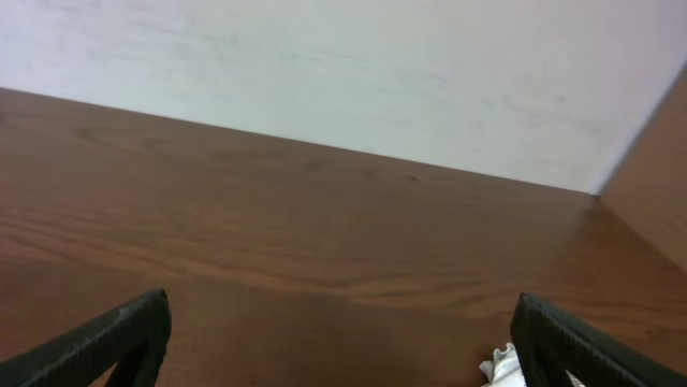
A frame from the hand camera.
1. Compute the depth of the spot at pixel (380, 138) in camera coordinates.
Maybe 608 mm.
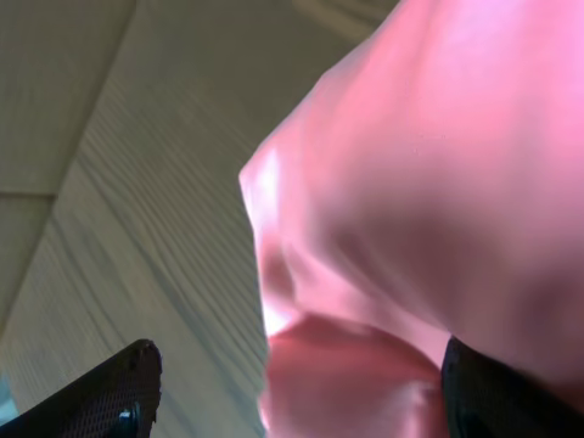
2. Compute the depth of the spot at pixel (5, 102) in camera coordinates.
Maybe 300 mm.
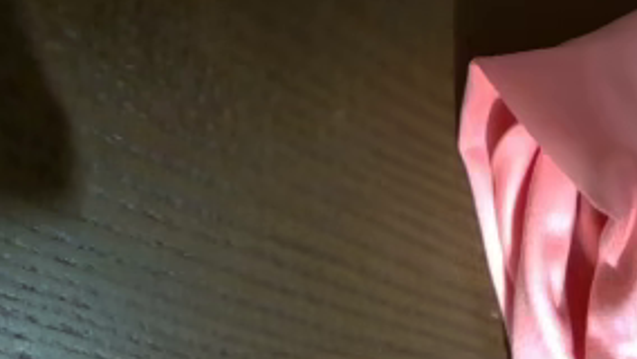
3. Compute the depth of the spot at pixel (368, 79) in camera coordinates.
Maybe 140 mm.
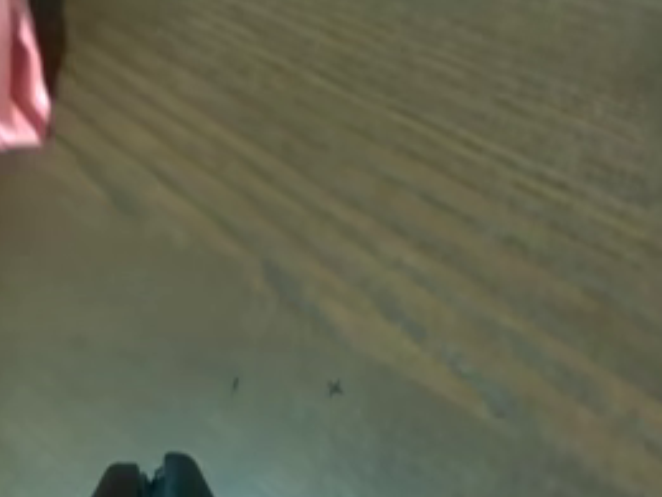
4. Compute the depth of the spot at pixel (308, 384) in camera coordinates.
Maybe 313 mm.
